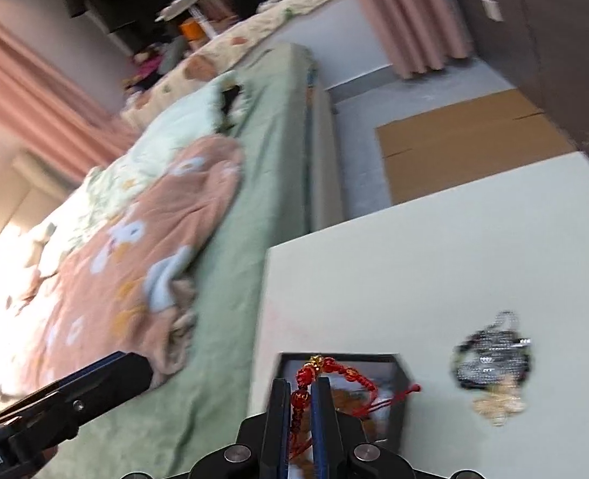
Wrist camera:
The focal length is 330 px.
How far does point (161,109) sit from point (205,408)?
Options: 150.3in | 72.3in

72.3in

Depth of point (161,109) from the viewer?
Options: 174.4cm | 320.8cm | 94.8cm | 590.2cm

174.4cm

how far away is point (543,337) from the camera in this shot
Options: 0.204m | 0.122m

0.204m

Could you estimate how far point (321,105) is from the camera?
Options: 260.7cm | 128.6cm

128.6cm

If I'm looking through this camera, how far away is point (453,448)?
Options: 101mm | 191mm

191mm

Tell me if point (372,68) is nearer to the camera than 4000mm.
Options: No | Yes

Yes

